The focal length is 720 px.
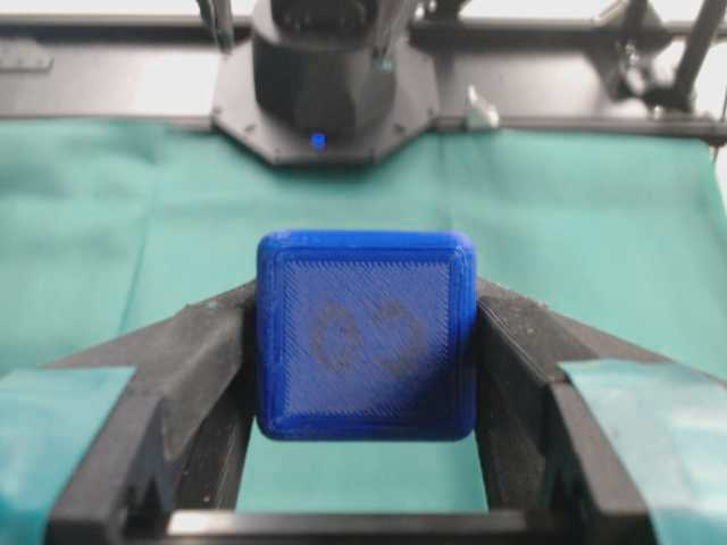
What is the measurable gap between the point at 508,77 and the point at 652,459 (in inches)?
25.72

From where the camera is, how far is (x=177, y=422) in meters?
0.104

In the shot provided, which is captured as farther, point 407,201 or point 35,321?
point 407,201

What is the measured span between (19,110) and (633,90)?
0.572m

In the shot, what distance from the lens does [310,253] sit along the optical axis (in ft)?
0.452

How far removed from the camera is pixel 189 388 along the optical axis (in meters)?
0.107

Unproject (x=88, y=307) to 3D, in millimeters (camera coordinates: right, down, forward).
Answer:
(-187, 28, 512)

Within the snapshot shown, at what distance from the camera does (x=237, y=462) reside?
0.140 meters

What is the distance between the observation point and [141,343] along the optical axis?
0.372 feet

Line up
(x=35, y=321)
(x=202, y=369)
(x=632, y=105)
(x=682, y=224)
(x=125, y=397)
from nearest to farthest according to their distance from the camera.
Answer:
(x=125, y=397) → (x=202, y=369) → (x=35, y=321) → (x=682, y=224) → (x=632, y=105)

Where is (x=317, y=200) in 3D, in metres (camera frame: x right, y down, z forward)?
(-0.027, -0.054, 0.579)

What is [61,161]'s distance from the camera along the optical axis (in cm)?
59.5

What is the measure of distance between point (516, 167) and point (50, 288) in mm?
378

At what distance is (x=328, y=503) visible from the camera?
43.0cm

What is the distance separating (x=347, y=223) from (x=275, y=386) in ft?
1.417

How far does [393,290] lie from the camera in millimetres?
138

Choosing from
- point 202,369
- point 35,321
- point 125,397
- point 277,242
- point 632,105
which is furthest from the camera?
point 632,105

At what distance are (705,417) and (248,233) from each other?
486 millimetres

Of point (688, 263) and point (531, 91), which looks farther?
point (531, 91)

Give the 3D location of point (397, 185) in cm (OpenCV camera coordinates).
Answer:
(3.7, -6.7, 59.1)

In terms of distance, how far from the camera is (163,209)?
57.2 cm

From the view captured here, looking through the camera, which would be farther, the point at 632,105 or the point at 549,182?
the point at 632,105
